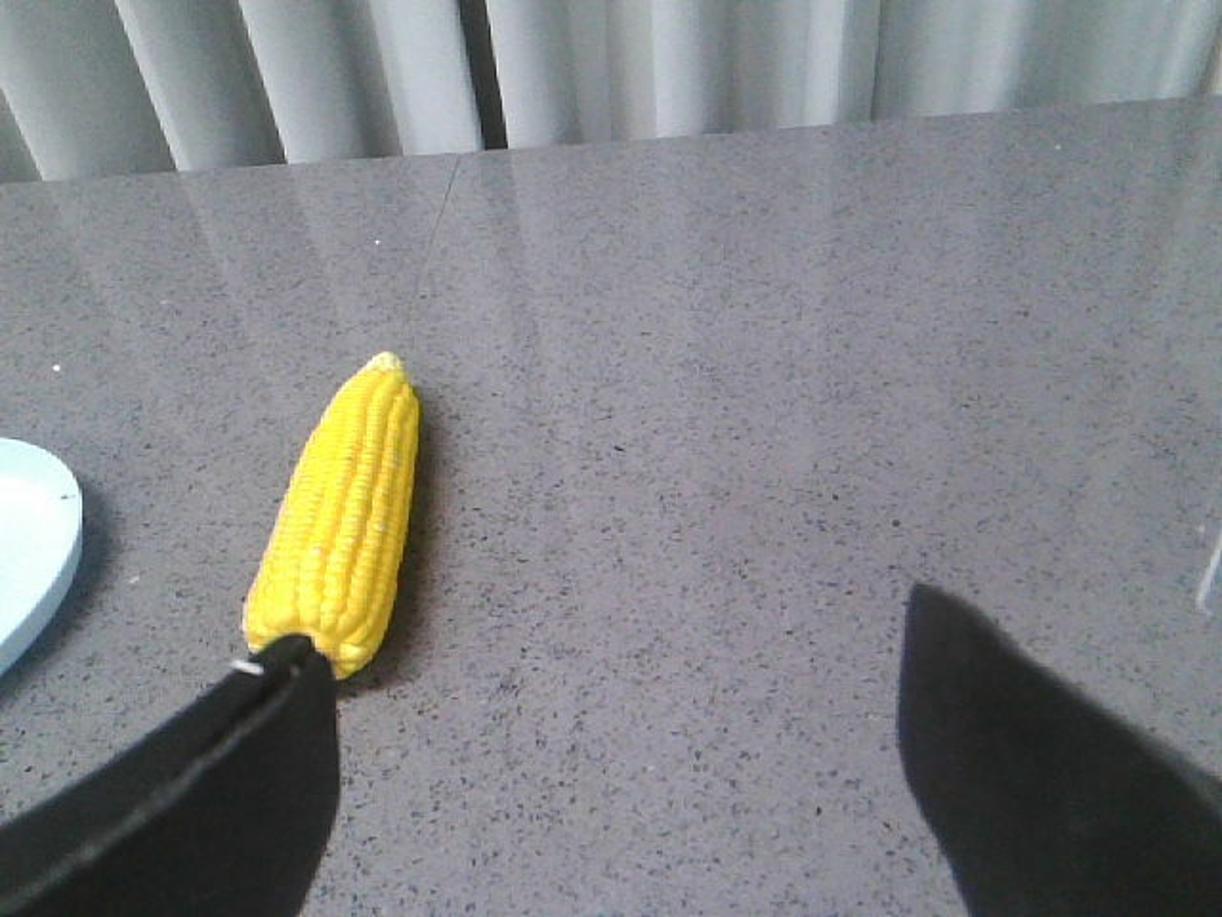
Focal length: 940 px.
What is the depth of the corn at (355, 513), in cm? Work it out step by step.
Physical span: about 4.7 cm
Edge pixels: (288, 491), (406, 530)
Span in the image = sqrt((406 - 288)^2 + (530 - 491)^2) = 124 px
Depth = focal length * physical span / span in the image = 940 * 4.7 / 124 = 35.6 cm
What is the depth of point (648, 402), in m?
0.46
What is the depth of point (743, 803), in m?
0.30
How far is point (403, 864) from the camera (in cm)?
29.3
